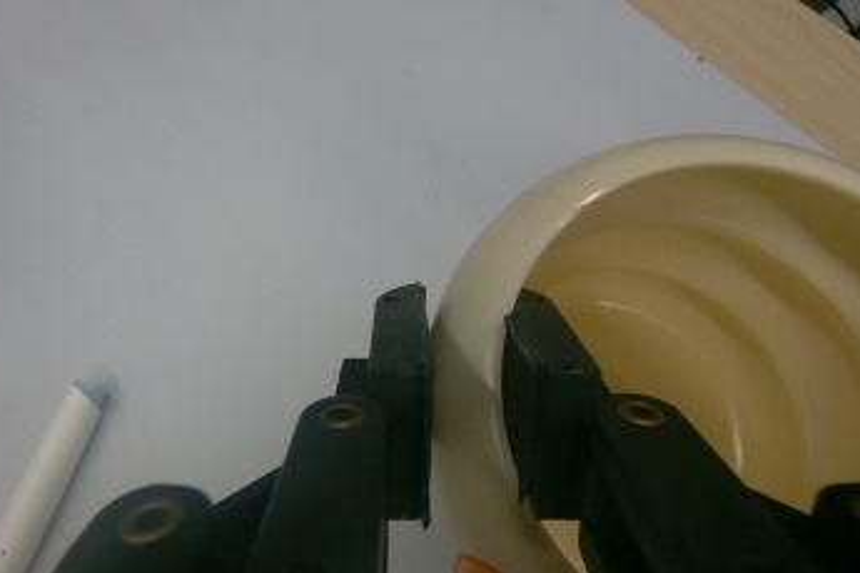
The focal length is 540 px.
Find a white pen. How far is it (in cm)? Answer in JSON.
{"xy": [21, 529], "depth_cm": 16.8}
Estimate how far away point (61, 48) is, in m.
0.238
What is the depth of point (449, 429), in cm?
8.1
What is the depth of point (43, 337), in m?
0.191
